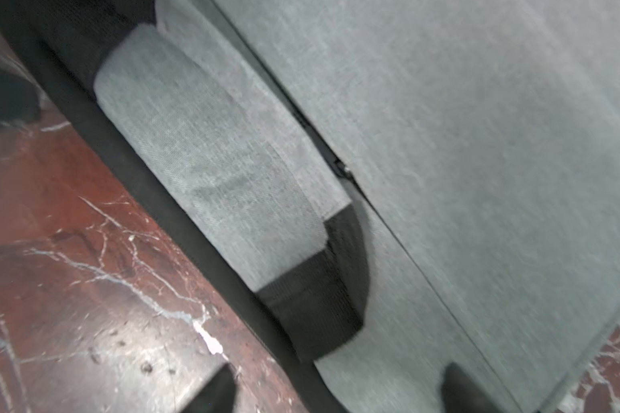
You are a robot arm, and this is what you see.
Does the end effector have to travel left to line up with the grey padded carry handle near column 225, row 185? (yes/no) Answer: Yes.
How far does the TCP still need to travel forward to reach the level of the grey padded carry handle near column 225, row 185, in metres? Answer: ~0.053 m.
